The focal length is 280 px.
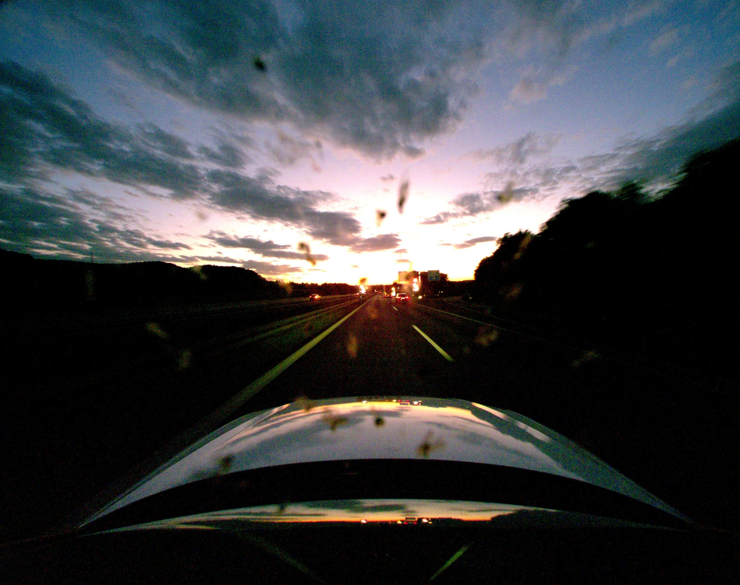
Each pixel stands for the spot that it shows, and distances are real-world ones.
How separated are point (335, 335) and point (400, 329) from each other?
8.82 feet

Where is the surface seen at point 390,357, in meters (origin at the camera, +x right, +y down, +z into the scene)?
(0.35, 1.54, 6.50)

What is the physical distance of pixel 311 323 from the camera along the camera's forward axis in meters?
13.1

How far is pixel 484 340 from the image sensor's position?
8659 mm

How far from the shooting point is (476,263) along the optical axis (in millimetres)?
70356

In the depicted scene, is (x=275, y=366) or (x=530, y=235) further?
(x=530, y=235)

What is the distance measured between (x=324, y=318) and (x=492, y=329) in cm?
840

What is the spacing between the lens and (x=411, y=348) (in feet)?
24.3

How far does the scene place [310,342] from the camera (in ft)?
28.5

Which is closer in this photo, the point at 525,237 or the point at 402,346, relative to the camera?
the point at 402,346

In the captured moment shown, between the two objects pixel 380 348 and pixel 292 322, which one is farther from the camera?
pixel 292 322

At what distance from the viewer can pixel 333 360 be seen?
625 cm

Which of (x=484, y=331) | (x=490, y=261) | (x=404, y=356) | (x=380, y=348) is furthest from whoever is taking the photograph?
(x=490, y=261)

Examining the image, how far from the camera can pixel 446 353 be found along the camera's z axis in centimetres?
677

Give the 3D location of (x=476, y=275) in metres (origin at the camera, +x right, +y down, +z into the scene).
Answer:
(25.43, -3.84, 69.75)

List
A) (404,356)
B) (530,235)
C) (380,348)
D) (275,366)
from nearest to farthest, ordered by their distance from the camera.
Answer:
(275,366) → (404,356) → (380,348) → (530,235)

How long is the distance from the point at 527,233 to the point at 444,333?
48.0 m

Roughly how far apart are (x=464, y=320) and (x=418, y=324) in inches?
120

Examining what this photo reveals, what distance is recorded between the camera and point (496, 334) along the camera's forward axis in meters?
9.73

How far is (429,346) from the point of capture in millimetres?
7781

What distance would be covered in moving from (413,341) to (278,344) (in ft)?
13.2

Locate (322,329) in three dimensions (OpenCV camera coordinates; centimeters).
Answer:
(-222, 162, 1166)

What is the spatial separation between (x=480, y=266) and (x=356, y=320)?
5990cm
